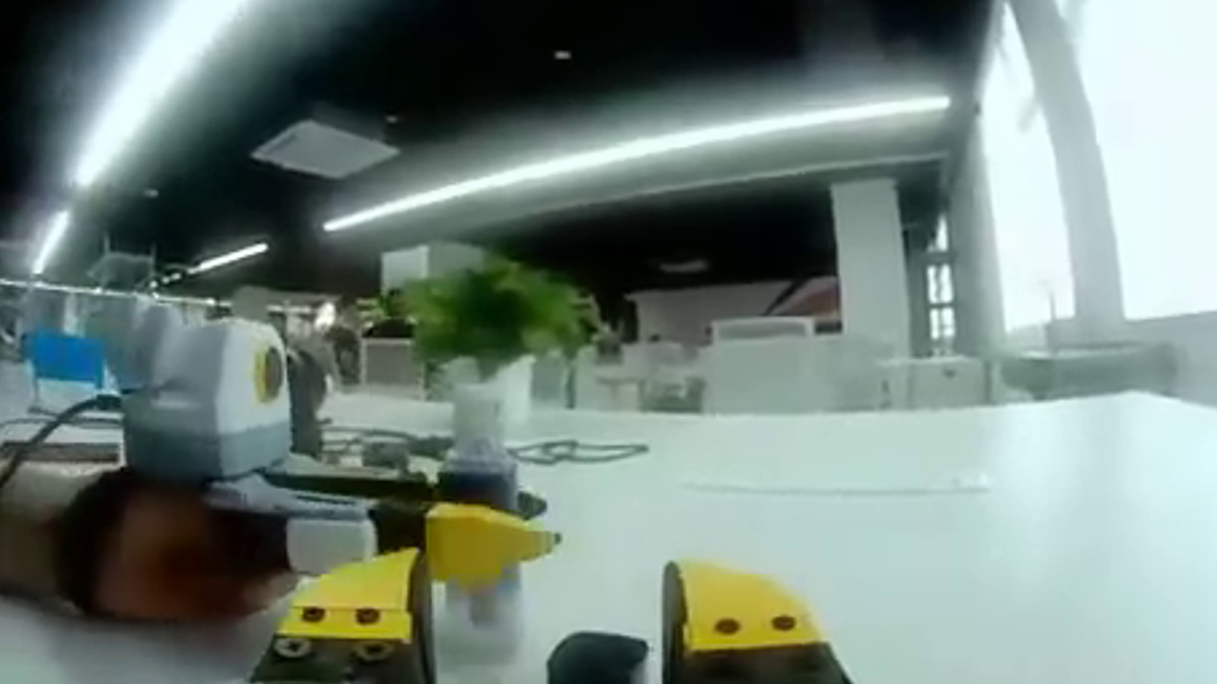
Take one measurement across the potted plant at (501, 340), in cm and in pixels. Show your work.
True size: about 28.6 cm
Endpoints: (439, 371), (583, 301)
Size in pixels = sqrt((583 - 439)^2 + (371 - 301)^2) = 160 px
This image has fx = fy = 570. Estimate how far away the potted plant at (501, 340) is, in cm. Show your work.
Distance = focal length * true size / size in pixels = 570 * 28.6 / 160 = 101.9 cm
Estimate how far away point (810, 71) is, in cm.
323.6
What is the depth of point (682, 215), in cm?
516.2
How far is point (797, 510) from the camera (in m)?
0.418
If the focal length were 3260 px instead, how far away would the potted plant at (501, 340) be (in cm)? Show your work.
Distance = focal length * true size / size in pixels = 3260 * 28.6 / 160 = 582.7 cm
